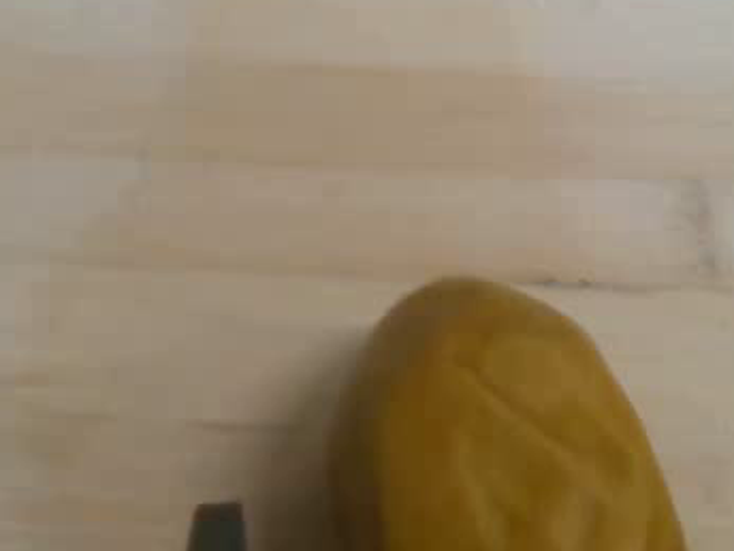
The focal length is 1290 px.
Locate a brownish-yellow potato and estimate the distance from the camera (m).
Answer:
(513, 496), 0.192 m

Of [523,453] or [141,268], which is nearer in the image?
[523,453]

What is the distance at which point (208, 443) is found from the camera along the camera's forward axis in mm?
249

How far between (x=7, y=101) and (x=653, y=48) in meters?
0.14

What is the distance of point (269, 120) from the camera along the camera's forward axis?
27.7 cm

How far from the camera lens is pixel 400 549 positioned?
191 mm

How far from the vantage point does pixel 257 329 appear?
10.18 inches

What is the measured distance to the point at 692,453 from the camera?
0.26 metres

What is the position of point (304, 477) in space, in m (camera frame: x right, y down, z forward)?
(-0.012, 0.039, 0.248)

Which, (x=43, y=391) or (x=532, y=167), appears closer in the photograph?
(x=43, y=391)

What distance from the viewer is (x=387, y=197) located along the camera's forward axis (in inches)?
10.74

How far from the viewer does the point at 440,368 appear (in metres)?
0.20

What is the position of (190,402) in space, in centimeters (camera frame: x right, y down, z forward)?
(-3.5, 2.5, 25.1)

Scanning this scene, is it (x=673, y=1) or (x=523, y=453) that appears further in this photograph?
(x=673, y=1)

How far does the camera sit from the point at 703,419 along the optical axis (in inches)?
10.23

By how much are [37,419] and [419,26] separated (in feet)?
0.40

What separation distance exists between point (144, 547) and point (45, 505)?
0.02m

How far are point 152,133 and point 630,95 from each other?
10.4cm
